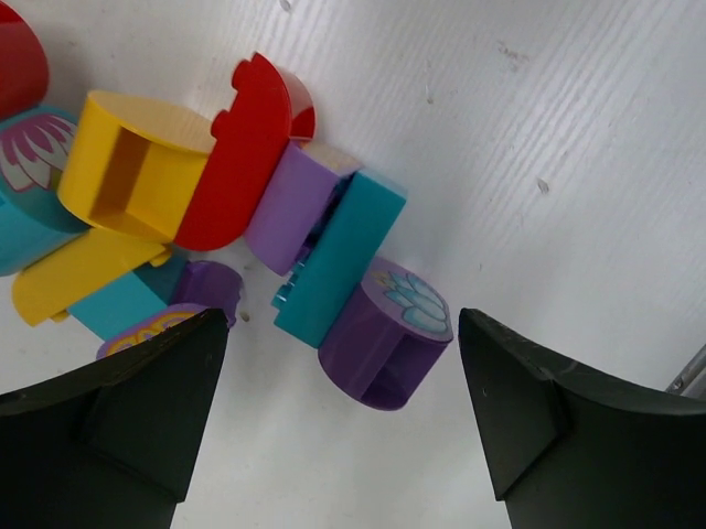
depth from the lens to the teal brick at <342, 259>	5.4 inches.
